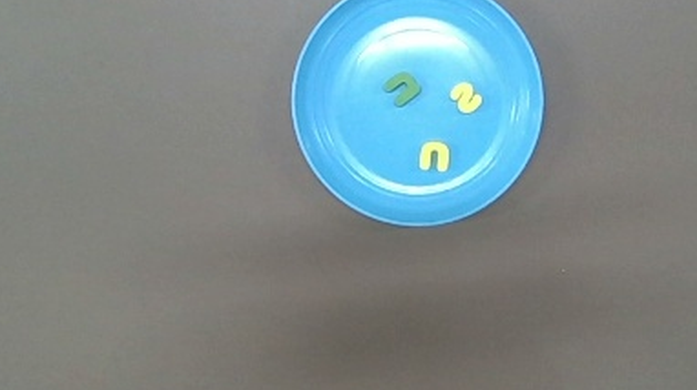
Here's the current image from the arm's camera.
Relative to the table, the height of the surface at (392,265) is 0.0 inches.
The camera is 22.8 inches above the table.
